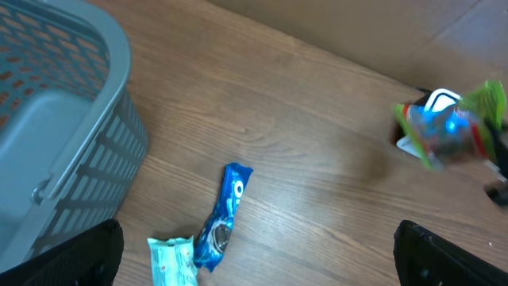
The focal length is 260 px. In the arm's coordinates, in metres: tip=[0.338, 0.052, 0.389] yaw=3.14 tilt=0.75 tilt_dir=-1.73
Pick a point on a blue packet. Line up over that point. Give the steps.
Blue packet: pixel (214, 237)
Spot straight below the gripper: (223, 222)
Gap right in the picture ≈ -0.015 m
Gap up in the picture ≈ -0.026 m
Picture right, in the arm's axes = (cos(yaw), sin(yaw)) = (cos(3.14), sin(3.14)) = (-1.000, 0.002)
Picture up, in the arm's axes = (-sin(yaw), cos(yaw)) = (-0.002, -1.000)
Move = gap right × picture right + gap up × picture up = -0.015 × (-1.000, 0.002) + (-0.026) × (-0.002, -1.000) = (0.015, 0.026) m
New position = tip + move = (0.338, 0.052) + (0.015, 0.026) = (0.353, 0.078) m
Distance to move = √(0.015² + 0.026²) = 0.030 m
Already lined up (within 0.02 m)? 0.030 ≥ 0.02, so no
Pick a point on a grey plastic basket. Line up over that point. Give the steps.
Grey plastic basket: pixel (75, 139)
Spot straight below the gripper: (223, 222)
Gap right in the picture ≈ -0.134 m
Gap up in the picture ≈ 0.069 m
Picture right, in the arm's axes = (cos(yaw), sin(yaw)) = (cos(3.14), sin(3.14)) = (-1.000, 0.002)
Picture up, in the arm's axes = (-sin(yaw), cos(yaw)) = (-0.002, -1.000)
Move = gap right × picture right + gap up × picture up = -0.134 × (-1.000, 0.002) + 0.069 × (-0.002, -1.000) = (0.134, -0.069) m
New position = tip + move = (0.338, 0.052) + (0.134, -0.069) = (0.472, -0.017) m
Distance to move = √(0.134² + (-0.069)²) = 0.151 m
Already lined up (within 0.02 m)? 0.151 ≥ 0.02, so no
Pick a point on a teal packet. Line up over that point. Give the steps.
Teal packet: pixel (173, 267)
Spot straight below the gripper: (223, 222)
Gap right in the picture ≈ -0.078 m
Gap up in the picture ≈ -0.070 m
Picture right, in the arm's axes = (cos(yaw), sin(yaw)) = (cos(3.14), sin(3.14)) = (-1.000, 0.002)
Picture up, in the arm's axes = (-sin(yaw), cos(yaw)) = (-0.002, -1.000)
Move = gap right × picture right + gap up × picture up = -0.078 × (-1.000, 0.002) + (-0.070) × (-0.002, -1.000) = (0.078, 0.070) m
New position = tip + move = (0.338, 0.052) + (0.078, 0.070) = (0.416, 0.122) m
Distance to move = √(0.078² + 0.070²) = 0.105 m
Already lined up (within 0.02 m)? 0.105 ≥ 0.02, so no
